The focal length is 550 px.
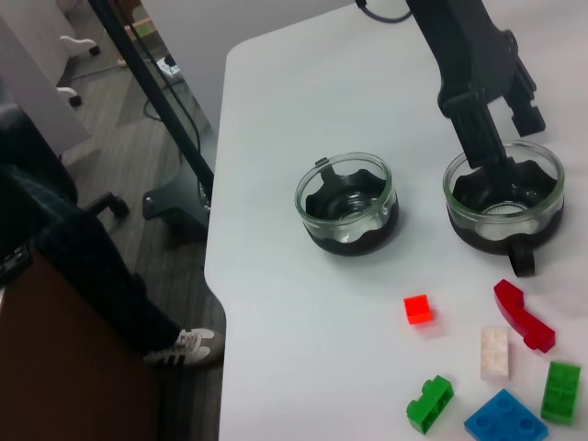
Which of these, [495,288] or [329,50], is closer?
[495,288]

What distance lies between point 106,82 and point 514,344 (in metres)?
2.681

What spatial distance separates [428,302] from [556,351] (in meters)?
0.082

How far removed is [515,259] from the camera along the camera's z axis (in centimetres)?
35.4

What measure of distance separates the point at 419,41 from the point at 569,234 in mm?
294

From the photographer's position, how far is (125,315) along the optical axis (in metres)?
1.176

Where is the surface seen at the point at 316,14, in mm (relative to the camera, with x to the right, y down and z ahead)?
(23, -281, 752)

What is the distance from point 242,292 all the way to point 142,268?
1.287 metres

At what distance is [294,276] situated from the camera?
433mm

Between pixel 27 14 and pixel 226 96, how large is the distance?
2.614 metres

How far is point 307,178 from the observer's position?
429 millimetres

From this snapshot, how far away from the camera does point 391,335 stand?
37.0 cm

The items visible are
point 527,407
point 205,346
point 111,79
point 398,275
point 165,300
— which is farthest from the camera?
point 111,79

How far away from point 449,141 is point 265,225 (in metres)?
0.172

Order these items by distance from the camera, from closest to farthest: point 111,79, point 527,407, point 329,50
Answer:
point 527,407 → point 329,50 → point 111,79

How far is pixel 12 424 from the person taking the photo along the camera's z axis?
787 mm

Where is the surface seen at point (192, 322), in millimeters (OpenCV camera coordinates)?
(-278, 256, 1451)

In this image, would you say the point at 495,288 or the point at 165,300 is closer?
the point at 495,288

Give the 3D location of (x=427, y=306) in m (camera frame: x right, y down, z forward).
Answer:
(0.083, 0.053, 0.361)

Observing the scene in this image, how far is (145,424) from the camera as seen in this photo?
119.4 cm

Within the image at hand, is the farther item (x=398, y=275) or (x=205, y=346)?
(x=205, y=346)

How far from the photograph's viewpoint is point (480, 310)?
36.1cm

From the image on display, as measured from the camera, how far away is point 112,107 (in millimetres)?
2478
